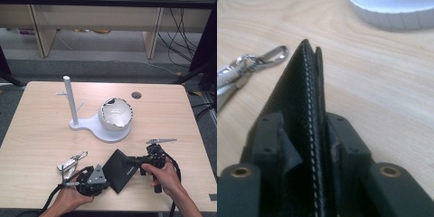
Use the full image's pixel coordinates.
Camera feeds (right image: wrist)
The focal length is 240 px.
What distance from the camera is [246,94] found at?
0.245 meters

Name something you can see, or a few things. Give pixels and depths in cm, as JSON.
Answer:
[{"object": "wallet", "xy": [301, 88], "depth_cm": 10.9}]

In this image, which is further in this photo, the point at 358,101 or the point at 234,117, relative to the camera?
the point at 234,117

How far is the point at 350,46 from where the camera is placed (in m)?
0.205

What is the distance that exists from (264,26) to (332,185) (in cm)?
26.3

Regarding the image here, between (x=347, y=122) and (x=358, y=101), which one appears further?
(x=358, y=101)

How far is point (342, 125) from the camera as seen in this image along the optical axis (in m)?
0.094

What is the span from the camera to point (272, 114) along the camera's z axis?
0.108 metres

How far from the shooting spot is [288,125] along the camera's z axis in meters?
0.101

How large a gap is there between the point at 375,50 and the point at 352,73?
0.88 inches

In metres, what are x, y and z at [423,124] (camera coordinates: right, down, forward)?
(0.052, 0.009, 0.146)

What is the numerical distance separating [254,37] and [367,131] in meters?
0.207

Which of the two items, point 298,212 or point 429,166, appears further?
point 429,166

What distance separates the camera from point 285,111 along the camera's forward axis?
11.1cm

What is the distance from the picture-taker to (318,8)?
10.06 inches

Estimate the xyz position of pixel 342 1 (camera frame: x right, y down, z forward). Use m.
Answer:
(0.015, -0.101, 0.240)

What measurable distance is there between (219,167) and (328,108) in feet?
0.378

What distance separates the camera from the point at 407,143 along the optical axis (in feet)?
0.475
